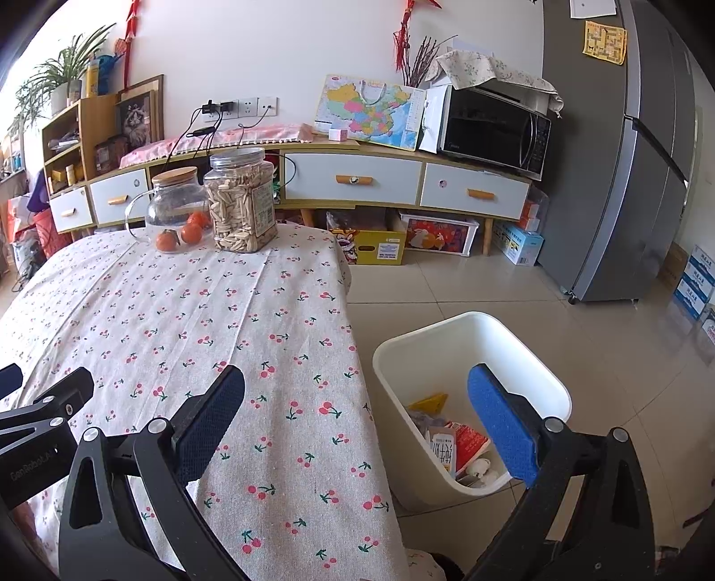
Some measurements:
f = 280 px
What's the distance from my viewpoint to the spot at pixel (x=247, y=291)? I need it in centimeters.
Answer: 32.2
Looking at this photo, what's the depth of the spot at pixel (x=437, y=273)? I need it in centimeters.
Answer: 101.1
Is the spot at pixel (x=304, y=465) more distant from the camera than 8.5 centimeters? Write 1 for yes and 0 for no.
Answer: 1
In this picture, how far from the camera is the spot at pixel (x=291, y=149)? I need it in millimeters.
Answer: 813
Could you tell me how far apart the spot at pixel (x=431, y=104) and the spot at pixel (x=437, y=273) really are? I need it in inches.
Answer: 25.7
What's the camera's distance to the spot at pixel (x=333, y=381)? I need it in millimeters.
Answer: 238
